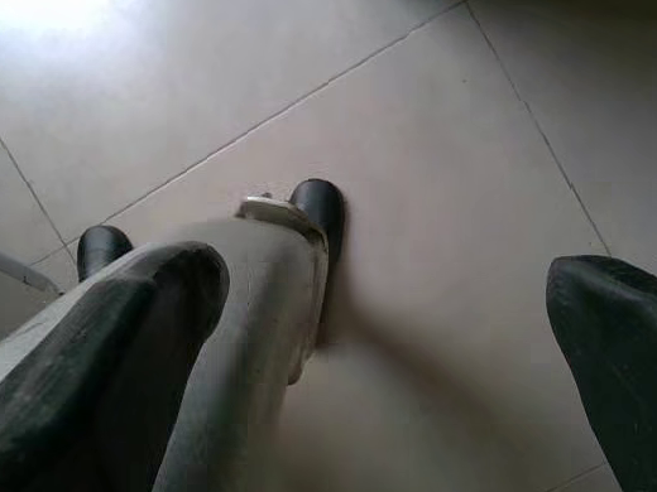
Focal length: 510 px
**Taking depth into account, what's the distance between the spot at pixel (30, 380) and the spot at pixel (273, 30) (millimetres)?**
621 mm.

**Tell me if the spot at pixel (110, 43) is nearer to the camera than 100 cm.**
Yes.

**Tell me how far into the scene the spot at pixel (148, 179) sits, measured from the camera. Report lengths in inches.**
25.1 in.

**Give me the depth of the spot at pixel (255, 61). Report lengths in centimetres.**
61.9 cm.

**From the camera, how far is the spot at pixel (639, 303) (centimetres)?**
7.2 cm.

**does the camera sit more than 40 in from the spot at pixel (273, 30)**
No.

